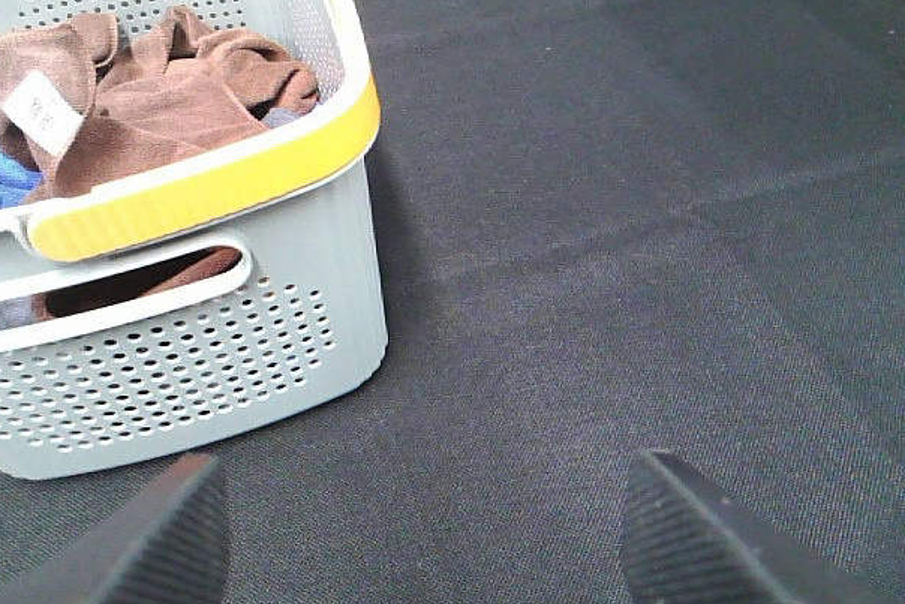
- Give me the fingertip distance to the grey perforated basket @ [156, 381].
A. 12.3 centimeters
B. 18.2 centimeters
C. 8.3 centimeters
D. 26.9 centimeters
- D.
